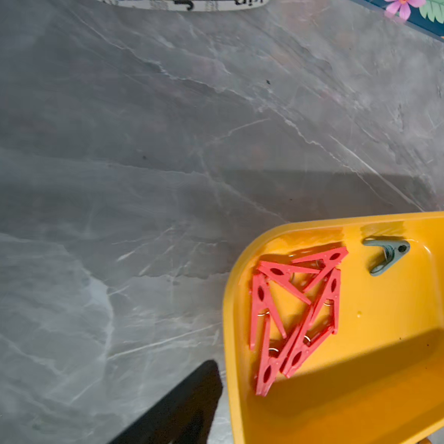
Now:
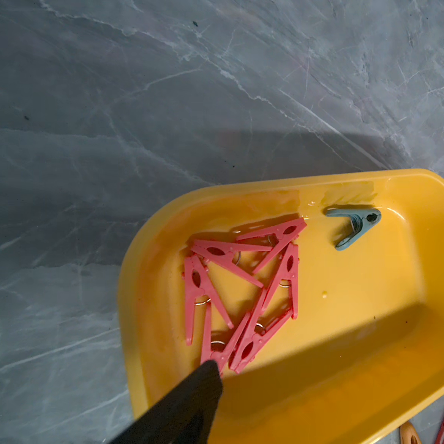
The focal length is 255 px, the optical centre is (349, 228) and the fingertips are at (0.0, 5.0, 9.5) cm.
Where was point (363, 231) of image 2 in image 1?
[394, 260]
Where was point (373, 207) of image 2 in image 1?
[403, 239]
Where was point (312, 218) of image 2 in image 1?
[352, 247]
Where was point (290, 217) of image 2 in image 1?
[335, 245]
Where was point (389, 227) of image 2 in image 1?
[416, 257]
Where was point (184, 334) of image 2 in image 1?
[247, 339]
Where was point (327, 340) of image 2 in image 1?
[360, 355]
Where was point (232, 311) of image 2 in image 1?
[285, 323]
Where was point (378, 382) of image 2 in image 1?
[402, 398]
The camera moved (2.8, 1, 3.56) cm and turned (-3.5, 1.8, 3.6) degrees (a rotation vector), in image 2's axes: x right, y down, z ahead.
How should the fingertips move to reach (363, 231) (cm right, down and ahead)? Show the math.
Same point in image 1: (394, 260)
Lens distortion: small
Corrected for the turn = (394, 260) rotated by (3.5, -1.8, -3.6) degrees = (387, 242)
Disparity in x = 387 - 363 = 24 px
Pixels from centre = 387 - 349 = 38 px
Depth = (focal length · move right - pixels from centre · move ahead) / disparity = (255 · 2.8 - 38 · 3.56) / 24 = (714 - 135.28) / 24 = 578.72 / 24 = 24.1 cm
Right of the camera = (x - centre x) · depth / focal length = (363 - 349) · 24.1 / 255 = 1.3 cm
Down from the camera = (y - centre y) · depth / focal length = (231 - 228) · 24.1 / 255 = 0.3 cm
From the fingertips = (right, down, depth) - fingertips = (1.3, 0.3, 24.1) - (0.0, 5.0, 9.5) = (1.3, -4.7, 14.6) cm
Between the fingers? no
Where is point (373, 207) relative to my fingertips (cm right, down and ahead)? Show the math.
Same point in image 1: (403, 239)
Lens distortion: small
Corrected for the turn = (403, 239) rotated by (3.5, -1.8, -3.6) degrees = (395, 220)
Disparity in x = 395 - 373 = 22 px
Pixels from centre = 395 - 349 = 46 px
Depth = (focal length · move right - pixels from centre · move ahead) / disparity = (255 · 2.8 - 46 · 3.56) / 22 = (714 - 163.76) / 22 = 550.24 / 22 = 25.0 cm
Right of the camera ≈ 2.3 cm
Down from the camera ≈ -1.9 cm
From the fingertips = (right, down, depth) - fingertips = (2.3, -1.9, 25.0) - (0.0, 5.0, 9.5) = (2.3, -6.9, 15.5) cm
Between the fingers? no
